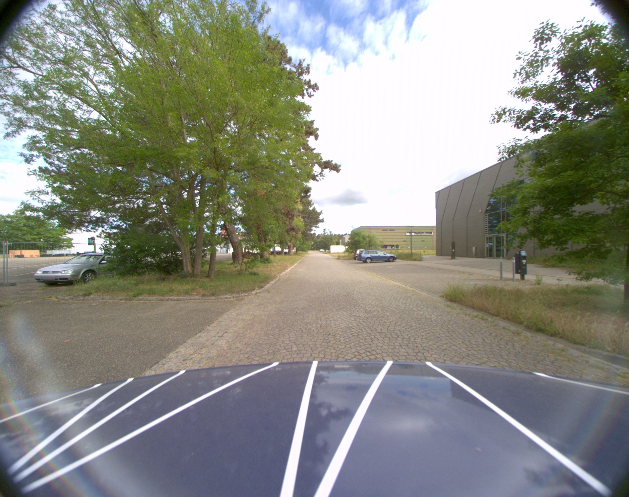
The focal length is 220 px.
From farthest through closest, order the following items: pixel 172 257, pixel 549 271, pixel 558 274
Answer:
pixel 549 271 > pixel 558 274 > pixel 172 257

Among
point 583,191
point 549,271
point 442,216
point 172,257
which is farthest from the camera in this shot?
point 442,216

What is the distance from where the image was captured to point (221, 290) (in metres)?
8.28

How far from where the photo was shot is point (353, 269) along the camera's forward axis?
1852 centimetres

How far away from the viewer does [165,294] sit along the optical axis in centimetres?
730

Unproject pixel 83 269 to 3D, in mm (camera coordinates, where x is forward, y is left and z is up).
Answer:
(10015, 10553, -841)

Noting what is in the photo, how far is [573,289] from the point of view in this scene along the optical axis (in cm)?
718

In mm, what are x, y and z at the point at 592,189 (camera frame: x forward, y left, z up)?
(4879, -6121, 1355)

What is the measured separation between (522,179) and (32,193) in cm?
1442

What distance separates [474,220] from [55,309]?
110 feet

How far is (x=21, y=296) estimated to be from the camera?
827 centimetres

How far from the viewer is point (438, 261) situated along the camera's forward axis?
911 inches

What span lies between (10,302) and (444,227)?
38.5 metres

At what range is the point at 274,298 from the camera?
25.8ft

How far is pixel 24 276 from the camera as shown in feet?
48.7

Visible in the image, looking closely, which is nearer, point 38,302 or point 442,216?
point 38,302

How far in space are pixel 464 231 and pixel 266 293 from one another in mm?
28367

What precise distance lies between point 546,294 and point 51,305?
15.6m

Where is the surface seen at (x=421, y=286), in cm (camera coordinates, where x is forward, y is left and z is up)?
(999, -480, -163)

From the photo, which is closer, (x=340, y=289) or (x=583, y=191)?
(x=583, y=191)

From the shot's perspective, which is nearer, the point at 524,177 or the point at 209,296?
the point at 524,177

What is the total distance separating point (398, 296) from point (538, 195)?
4.69 m

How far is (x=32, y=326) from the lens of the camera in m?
5.03
